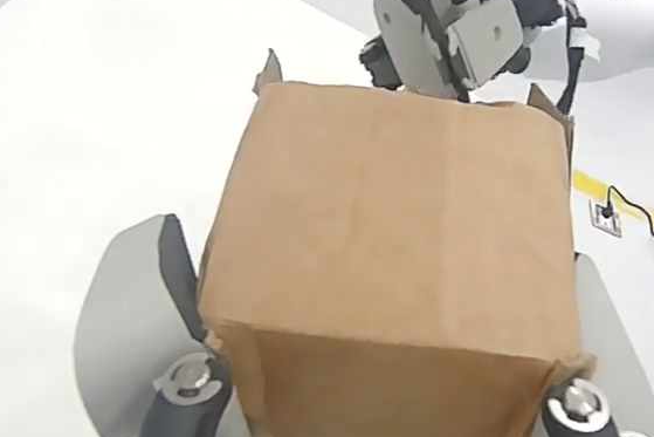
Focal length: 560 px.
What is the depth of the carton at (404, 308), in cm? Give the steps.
Physical size ≈ 6.8 cm
Opposite edges: (199, 287), (578, 327)
Apparent size = √((578 − 199)² + (327 − 287)²) = 381 px
Distance from the camera = focal length × physical size / apparent size = 560 × 6.8 / 381 = 10.0 cm
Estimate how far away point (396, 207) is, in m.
0.116
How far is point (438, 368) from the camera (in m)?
0.100
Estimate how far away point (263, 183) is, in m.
0.119
